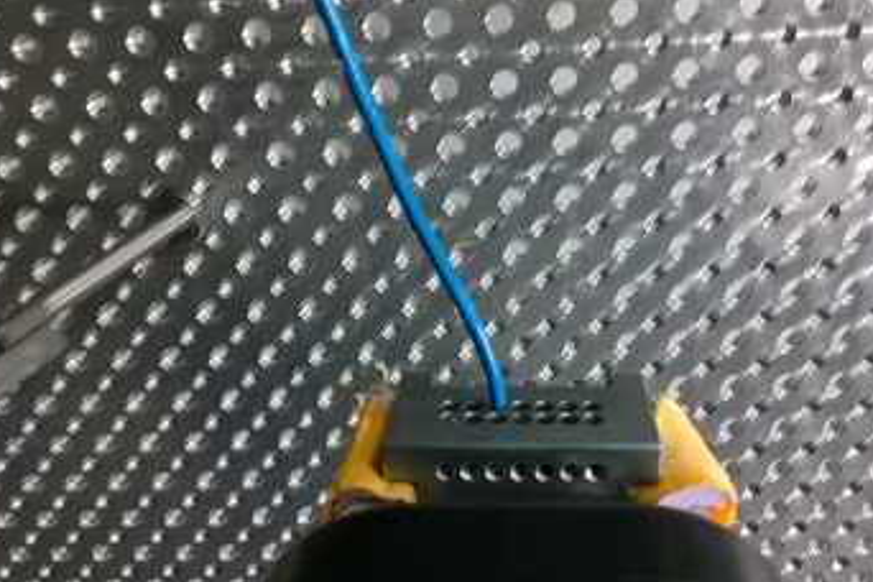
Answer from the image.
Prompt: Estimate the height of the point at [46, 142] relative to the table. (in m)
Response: 0.000

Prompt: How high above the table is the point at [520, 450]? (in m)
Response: 0.172

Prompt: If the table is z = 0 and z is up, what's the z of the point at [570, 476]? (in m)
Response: 0.172

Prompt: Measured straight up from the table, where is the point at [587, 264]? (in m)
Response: 0.000

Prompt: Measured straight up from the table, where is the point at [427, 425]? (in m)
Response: 0.167

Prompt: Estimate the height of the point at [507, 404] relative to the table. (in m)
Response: 0.161

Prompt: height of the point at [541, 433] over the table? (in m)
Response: 0.169

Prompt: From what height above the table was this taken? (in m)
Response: 0.265

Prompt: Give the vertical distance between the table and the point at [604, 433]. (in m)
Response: 0.168

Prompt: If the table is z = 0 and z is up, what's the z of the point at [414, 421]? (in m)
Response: 0.166

